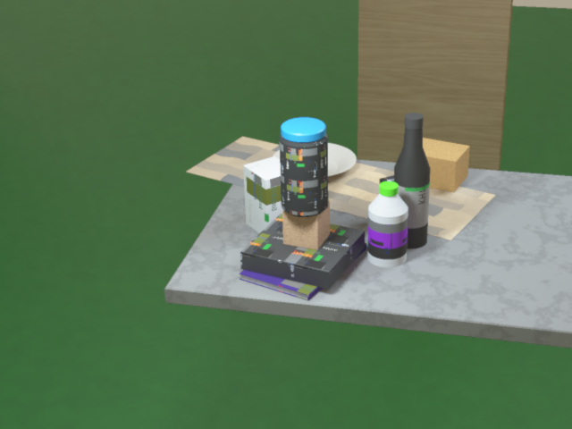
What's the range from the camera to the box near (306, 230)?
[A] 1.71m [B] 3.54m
A
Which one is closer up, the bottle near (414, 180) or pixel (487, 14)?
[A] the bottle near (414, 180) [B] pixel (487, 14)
A
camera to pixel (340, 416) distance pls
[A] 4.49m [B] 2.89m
B
